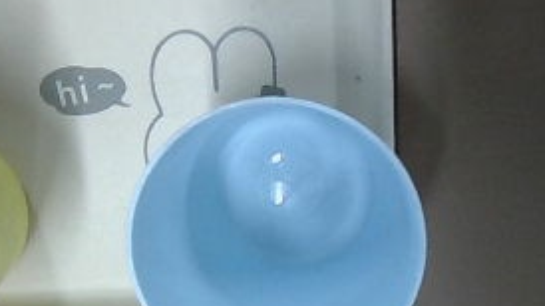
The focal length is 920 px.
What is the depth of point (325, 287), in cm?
27.6
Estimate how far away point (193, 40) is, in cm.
29.3
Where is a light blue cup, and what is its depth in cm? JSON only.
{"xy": [281, 245], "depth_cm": 29.0}
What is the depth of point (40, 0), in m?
0.289
